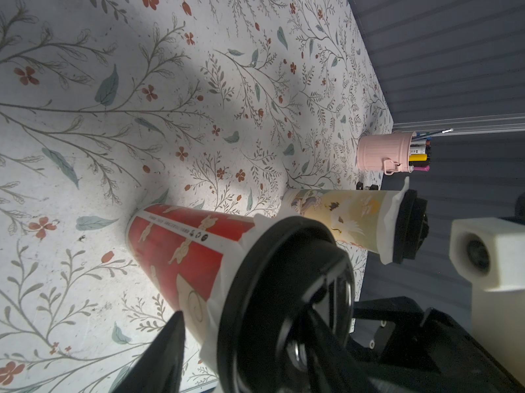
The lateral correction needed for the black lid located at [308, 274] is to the right.
